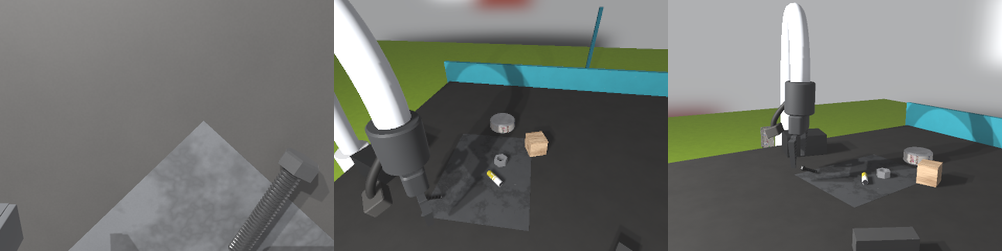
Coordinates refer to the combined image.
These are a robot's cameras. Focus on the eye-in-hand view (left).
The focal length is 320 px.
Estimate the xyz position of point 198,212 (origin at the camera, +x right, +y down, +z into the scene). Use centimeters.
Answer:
(1.3, 3.6, 13.1)

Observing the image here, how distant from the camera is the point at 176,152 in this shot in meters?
0.121

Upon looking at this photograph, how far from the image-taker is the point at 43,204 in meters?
0.127

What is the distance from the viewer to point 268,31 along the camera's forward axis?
10.7 cm

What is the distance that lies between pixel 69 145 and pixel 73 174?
1.2 cm

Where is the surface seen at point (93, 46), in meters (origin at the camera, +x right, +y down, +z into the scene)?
(-0.025, -0.026, 0.106)

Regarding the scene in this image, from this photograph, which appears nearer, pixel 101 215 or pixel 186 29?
pixel 186 29

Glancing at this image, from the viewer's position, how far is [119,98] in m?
0.113

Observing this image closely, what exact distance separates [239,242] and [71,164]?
73 mm

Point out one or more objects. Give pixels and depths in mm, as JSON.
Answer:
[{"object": "bolt", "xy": [274, 198], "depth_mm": 120}]

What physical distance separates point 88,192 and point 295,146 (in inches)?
3.24

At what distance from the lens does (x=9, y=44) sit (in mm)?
104

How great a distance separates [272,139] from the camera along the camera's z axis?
0.121m

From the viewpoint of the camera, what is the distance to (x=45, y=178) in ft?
0.402

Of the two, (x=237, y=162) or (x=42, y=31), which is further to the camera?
(x=237, y=162)

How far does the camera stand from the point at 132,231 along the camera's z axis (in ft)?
0.437
